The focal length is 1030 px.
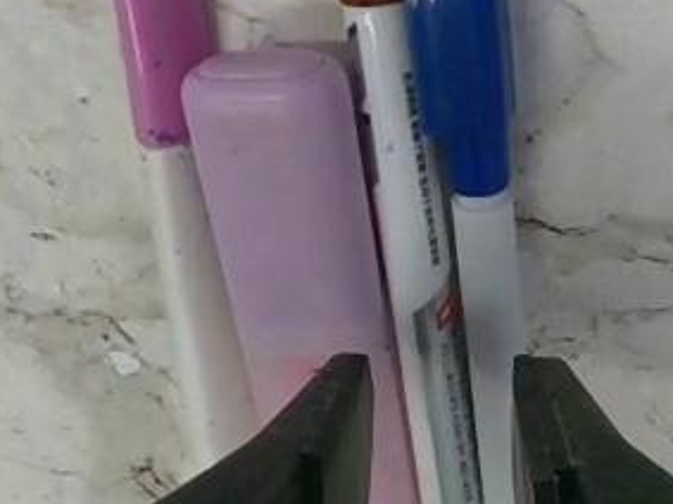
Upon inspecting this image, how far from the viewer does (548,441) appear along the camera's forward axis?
105 mm

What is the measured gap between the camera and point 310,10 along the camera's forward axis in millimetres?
151

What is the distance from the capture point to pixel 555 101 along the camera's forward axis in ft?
0.481

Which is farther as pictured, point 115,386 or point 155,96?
point 115,386

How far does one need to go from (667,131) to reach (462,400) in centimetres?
5.4

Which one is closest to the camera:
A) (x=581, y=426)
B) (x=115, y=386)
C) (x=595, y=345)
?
(x=581, y=426)

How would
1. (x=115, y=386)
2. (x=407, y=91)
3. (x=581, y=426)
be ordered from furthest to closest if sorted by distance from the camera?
(x=115, y=386) → (x=407, y=91) → (x=581, y=426)

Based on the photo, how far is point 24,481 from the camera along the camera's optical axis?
0.218m

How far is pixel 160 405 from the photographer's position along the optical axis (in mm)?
198

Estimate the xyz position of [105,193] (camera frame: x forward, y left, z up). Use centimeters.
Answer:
(17.8, 3.7, 1.0)

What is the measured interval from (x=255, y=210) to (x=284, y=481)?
0.061m

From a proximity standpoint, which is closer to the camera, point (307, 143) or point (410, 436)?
point (307, 143)

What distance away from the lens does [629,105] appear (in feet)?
0.471

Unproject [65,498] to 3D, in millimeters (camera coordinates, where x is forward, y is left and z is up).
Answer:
(217, 53, -49)

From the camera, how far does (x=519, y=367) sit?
134 millimetres

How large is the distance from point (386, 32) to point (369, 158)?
0.020 m

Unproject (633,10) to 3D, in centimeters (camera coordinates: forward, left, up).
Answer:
(13.7, -4.1, 3.3)

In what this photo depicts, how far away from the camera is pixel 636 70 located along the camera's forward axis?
0.141m

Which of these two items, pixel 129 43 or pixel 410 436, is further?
pixel 410 436

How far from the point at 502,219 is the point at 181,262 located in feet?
0.170

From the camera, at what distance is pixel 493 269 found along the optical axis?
153 millimetres

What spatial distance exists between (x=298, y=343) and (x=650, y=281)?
0.055 metres

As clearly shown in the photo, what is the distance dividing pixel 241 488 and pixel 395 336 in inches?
2.74
